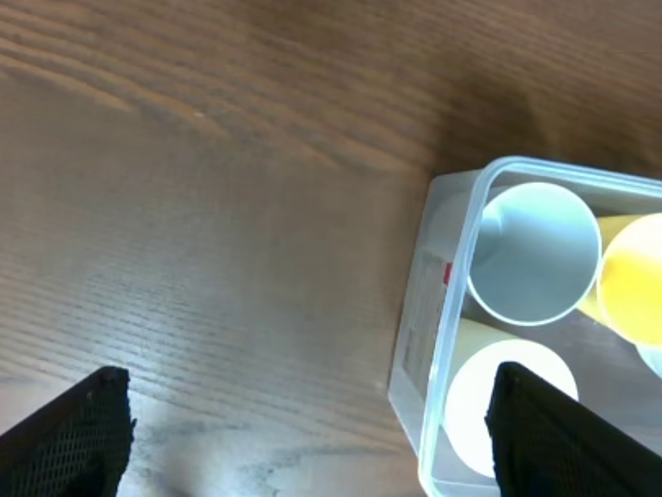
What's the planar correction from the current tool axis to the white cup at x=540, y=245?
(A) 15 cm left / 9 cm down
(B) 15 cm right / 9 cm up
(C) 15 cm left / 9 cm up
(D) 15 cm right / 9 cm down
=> D
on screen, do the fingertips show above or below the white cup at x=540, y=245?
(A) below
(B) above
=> A
